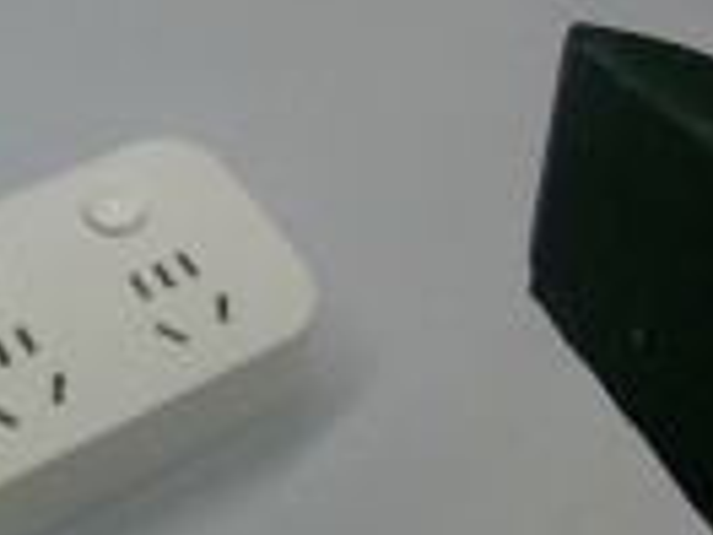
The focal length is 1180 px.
Next, the distance between the point at (186, 391) and the point at (375, 40). (Unit: mm)
164
How much distance separates the camera from the point at (483, 429)? (Unit: mm)
299
Tell me if the point at (375, 40) is nearer to the camera than 170 mm. Yes or no?
No.
Please identify which of the point at (40, 240) and the point at (548, 18) is nearest the camera.
point at (40, 240)
Could you estimate how far the point at (186, 391) is from the camera? (Unit: mm)
255
